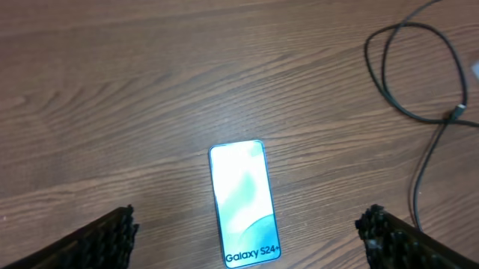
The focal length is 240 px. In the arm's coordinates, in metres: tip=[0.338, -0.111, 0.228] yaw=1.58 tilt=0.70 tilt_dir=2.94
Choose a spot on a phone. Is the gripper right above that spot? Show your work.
Phone: at (242, 190)
Going straight down, the gripper lands at: (207, 198)
Error right in the picture ~ 0.045 m
Error up in the picture ~ 0.012 m
Picture right, in the arm's axes = (cos(yaw), sin(yaw)) = (cos(1.58), sin(1.58)) = (-0.009, 1.000)
Picture up, in the arm's axes = (-sin(yaw), cos(yaw)) = (-1.000, -0.009)
Move = error right * picture right + error up * picture up = 0.045 * (-0.009, 1.000) + 0.012 * (-1.000, -0.009) = (-0.012, 0.045) m
Target = tip + move = (0.338, -0.111) + (-0.012, 0.045) = (0.326, -0.066) m
Distance to move = sqrt((-0.012)**2 + 0.045**2) = 0.047 m
Lined up (within 0.02 m)? 0.047 >= 0.02, so no
